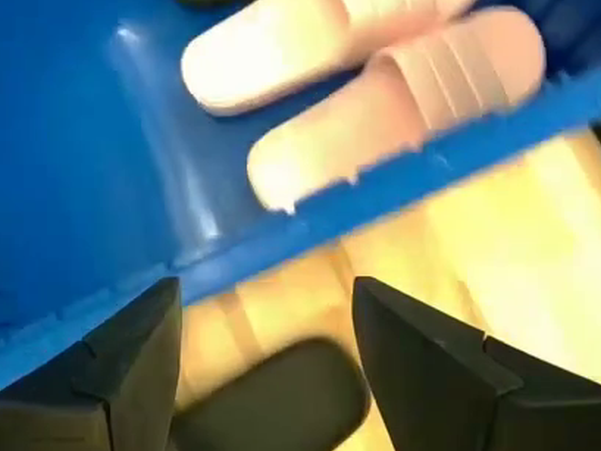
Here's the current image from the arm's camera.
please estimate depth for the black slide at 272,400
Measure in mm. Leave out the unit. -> 387
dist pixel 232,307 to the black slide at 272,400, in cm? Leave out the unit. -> 8
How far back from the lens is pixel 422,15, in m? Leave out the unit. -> 0.38
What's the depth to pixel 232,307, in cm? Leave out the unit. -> 42
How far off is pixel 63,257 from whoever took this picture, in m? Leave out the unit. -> 0.42
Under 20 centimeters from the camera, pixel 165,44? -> no
